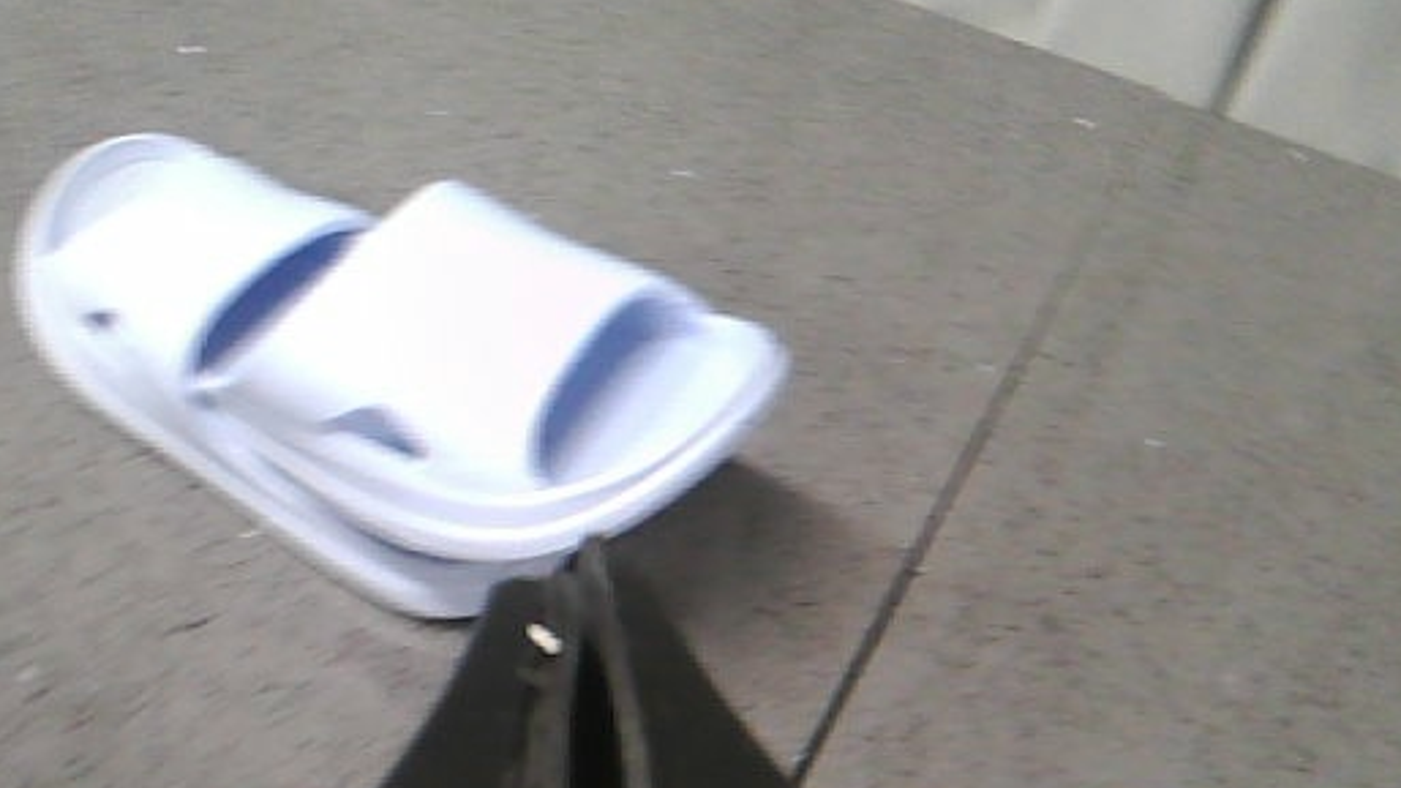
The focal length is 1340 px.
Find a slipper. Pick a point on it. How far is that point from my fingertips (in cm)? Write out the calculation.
Where the fingertips would meet: at (582, 678), depth ≈ 11.7 cm
Slipper: at (442, 394), depth ≈ 35.1 cm
Ahead = object depth - fingertip depth = 35.1 - 11.7 = 23.4 cm
Right of the fingertips ≈ -3.1 cm
Down from the fingertips ≈ -1.0 cm
Total distance = √(ahead² + right² + down²) = √(23.4² + (-3.1)² + (-1.0)²) = 23.6 cm
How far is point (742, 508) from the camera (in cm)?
43.9
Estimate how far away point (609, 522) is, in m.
0.335
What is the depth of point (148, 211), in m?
0.453
